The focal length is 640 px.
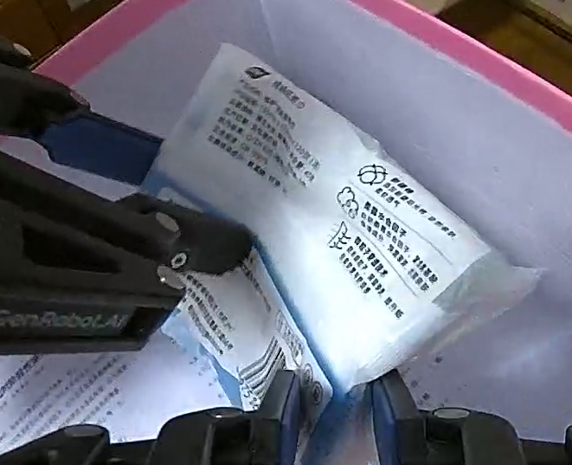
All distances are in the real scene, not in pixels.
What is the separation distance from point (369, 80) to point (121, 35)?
0.10 meters

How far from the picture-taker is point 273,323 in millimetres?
169

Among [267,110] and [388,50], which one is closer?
[267,110]

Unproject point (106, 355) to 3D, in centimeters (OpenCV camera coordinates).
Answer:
(-7.9, 5.3, 27.2)

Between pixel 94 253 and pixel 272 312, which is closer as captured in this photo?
pixel 94 253

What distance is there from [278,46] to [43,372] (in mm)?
181

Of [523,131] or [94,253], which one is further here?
[523,131]

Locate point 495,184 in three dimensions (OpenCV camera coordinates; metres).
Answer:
(0.071, -0.017, 0.212)

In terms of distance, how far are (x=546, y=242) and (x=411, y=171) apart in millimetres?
68

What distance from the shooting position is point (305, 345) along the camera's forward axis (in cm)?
15.3

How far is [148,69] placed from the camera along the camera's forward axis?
24.9 cm

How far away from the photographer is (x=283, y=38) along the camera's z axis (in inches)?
10.69

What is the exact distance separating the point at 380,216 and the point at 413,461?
70 mm

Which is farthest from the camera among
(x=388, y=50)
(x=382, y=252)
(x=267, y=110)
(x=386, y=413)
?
(x=388, y=50)

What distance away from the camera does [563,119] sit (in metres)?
0.16

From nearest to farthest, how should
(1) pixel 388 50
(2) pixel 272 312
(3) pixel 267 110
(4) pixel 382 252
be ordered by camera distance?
(4) pixel 382 252, (2) pixel 272 312, (3) pixel 267 110, (1) pixel 388 50

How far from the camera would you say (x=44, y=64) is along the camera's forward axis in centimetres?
21.6

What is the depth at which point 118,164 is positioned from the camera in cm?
21.0

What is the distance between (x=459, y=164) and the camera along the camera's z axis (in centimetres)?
22.5

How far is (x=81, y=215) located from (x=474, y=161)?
136 mm

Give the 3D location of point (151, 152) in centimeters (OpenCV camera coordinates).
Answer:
(-4.6, -2.7, 21.6)

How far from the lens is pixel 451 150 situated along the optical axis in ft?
0.73

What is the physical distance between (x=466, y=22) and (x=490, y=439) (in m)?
1.28
